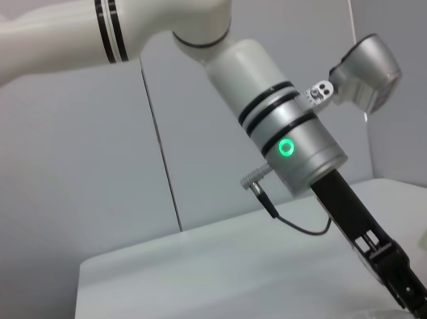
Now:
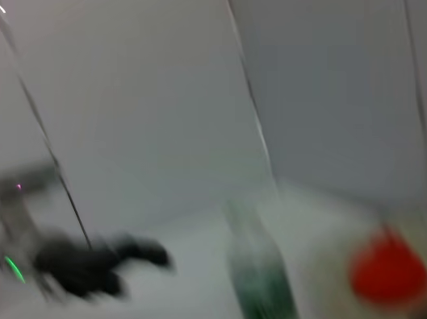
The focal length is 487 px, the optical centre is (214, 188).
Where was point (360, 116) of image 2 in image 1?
out of view
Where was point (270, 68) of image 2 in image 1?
[380, 12]
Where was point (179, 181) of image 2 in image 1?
hidden
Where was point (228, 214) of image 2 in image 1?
hidden
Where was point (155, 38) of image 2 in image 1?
out of view
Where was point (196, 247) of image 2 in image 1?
[279, 201]
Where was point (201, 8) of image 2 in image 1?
out of view
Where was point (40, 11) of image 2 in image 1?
out of view
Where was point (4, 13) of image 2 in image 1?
out of view
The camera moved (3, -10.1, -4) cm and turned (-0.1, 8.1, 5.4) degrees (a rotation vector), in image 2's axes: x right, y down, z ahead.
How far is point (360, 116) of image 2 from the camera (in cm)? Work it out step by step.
Match in image 1: out of view, so can't triangulate
Depth by eye ≈ 76.6 cm
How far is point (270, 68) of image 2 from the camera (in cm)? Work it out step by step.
Match in image 1: (380, 12)
Lens distortion: small
Corrected for the turn = (380, 12) rotated by (0.1, -8.1, -5.4) degrees = (290, 6)
Disparity in y = 6 − 68 = -62 px
Pixels from centre = 6 − 188 = -182 px
Depth = (focal length × move down − pixels from centre × move ahead) ÷ disparity = (487 × (-10.1) − (-182) × (-4)) ÷ (-62) = (-4918.7 − 728) ÷ (-62) = -5646.7 ÷ (-62) = 91.1 cm
